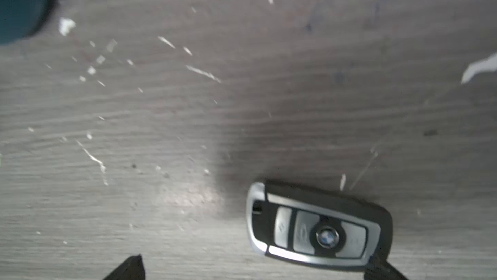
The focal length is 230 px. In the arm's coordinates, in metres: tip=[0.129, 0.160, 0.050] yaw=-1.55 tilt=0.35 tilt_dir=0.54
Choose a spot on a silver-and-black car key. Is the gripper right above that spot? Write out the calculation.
Silver-and-black car key: at (320, 234)
Going straight down, the gripper lands at: (274, 226)
Error right in the picture ≈ 0.024 m
Error up in the picture ≈ -0.001 m
Picture right, in the arm's axes = (cos(yaw), sin(yaw)) = (cos(-1.55), sin(-1.55)) = (0.021, -1.000)
Picture up, in the arm's axes = (-sin(yaw), cos(yaw)) = (1.000, 0.021)
Move = error right × picture right + error up × picture up = 0.024 × (0.021, -1.000) + (-0.001) × (1.000, 0.021) = (0.000, -0.024) m
New position = tip + move = (0.129, 0.160) + (0.000, -0.024) = (0.129, 0.136) m
Distance to move = √(0.000² + (-0.024)²) = 0.024 m
Lined up (within 0.02 m)? 0.024 ≥ 0.02, so no
